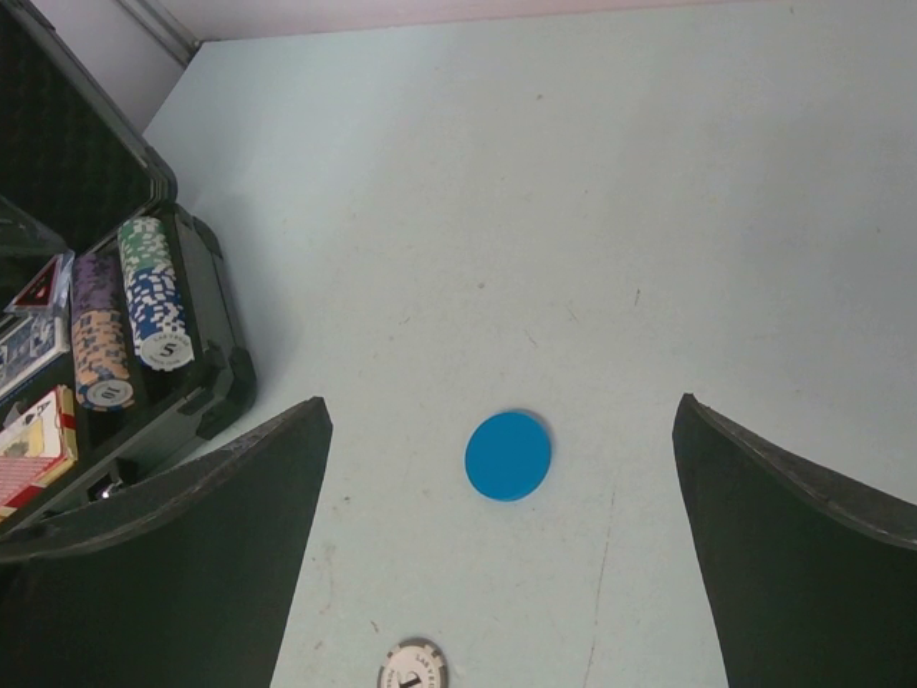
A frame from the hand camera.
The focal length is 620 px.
From the viewpoint of this photo, the blue disc seen at (x=509, y=455) is 345 millimeters away.
The width across the blue disc seen at (x=509, y=455) works out to 51 millimeters.
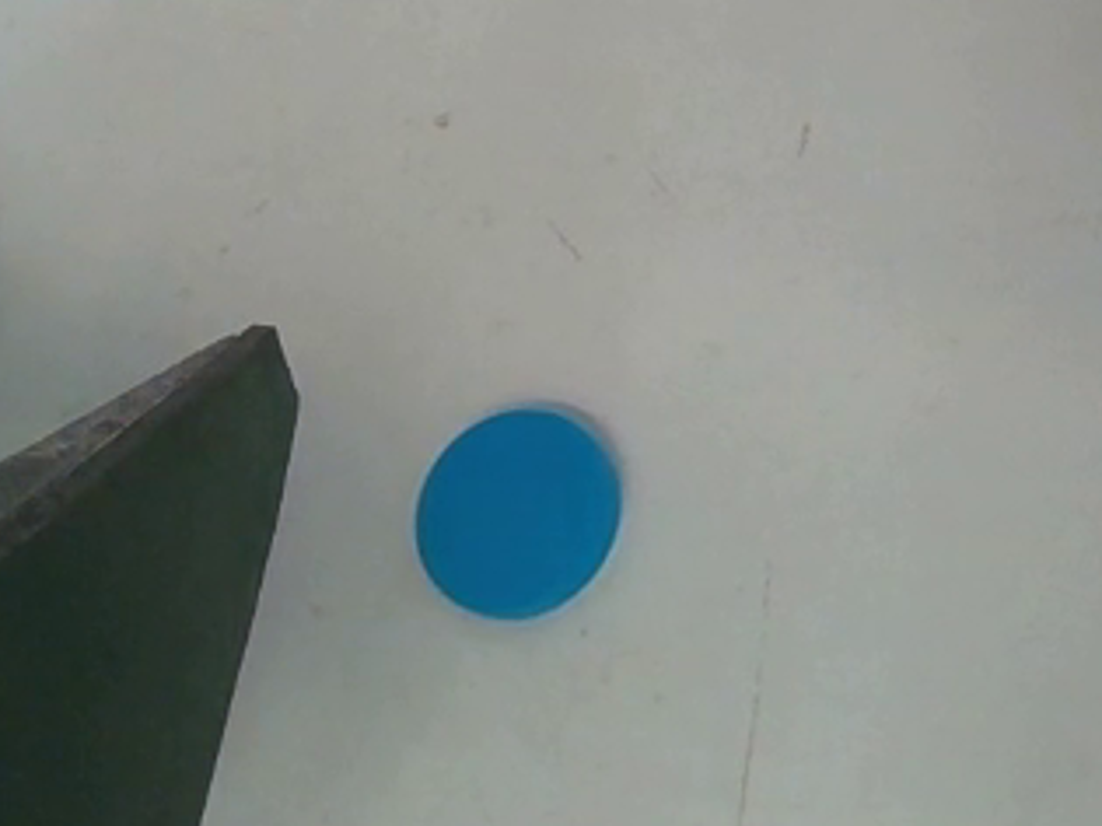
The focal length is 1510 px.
From the viewpoint of this photo, the blue disc seen at (x=519, y=516) is 357 millimeters away.
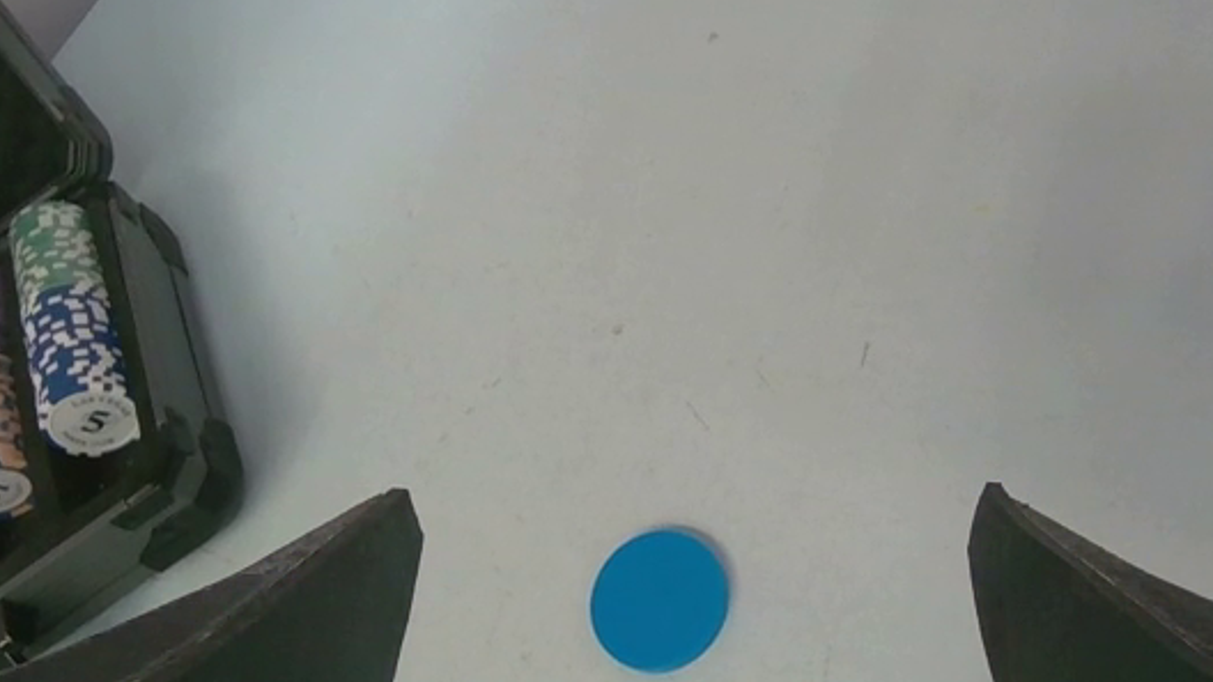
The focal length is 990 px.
From the viewpoint of this photo, the blue disc seen at (x=662, y=600) is 348 millimeters away.
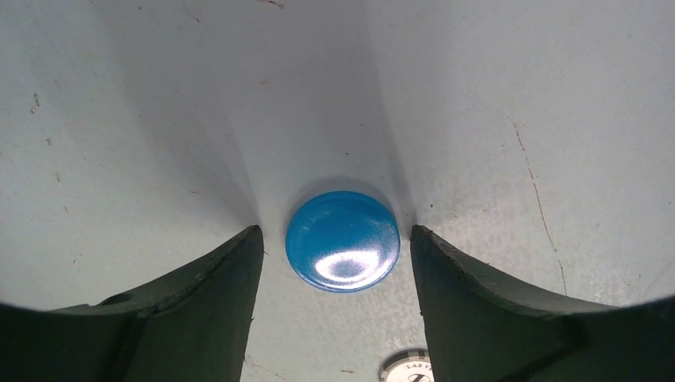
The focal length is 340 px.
From the viewpoint of this photo, the blue disc seen at (x=342, y=241) is 144 millimeters away.
